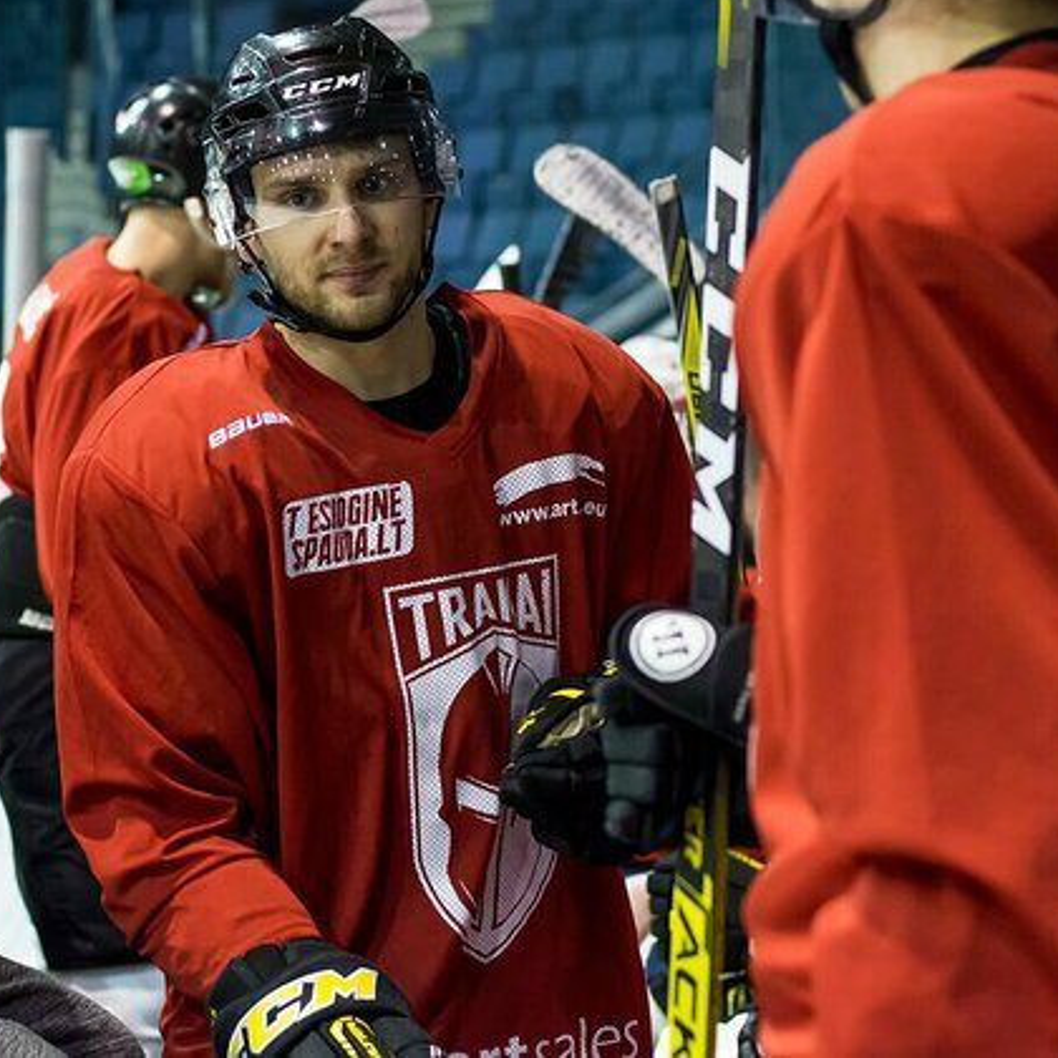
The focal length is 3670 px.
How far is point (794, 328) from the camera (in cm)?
208.5
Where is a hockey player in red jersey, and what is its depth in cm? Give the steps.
Pixel: (16, 500)
Opposite edges: (46, 961), (137, 91)
Size in pixels = sqrt((137 - 46)^2 + (961 - 91)^2) = 875 px
Actual size: about 114.8 cm
Distance = focal length * actual size / size in pixels = 3670 * 114.8 / 875 = 481.5 cm
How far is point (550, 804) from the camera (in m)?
2.799
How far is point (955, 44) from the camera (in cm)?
216.4
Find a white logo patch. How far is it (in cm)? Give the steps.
Pixel: (459, 774)
Opposite edges: (474, 573), (479, 961)
Size in pixels = sqrt((479 - 474)^2 + (961 - 573)^2) = 388 px
Actual size: about 31.3 cm
Distance = focal length * actual size / size in pixels = 3670 * 31.3 / 388 = 296.1 cm
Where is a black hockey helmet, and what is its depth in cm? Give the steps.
Pixel: (313, 117)
Opposite edges: (275, 321), (348, 16)
Size in pixels = sqrt((348 - 275)^2 + (321 - 16)^2) = 314 px
Actual size: about 26.7 cm
Distance = focal length * actual size / size in pixels = 3670 * 26.7 / 314 = 312.1 cm
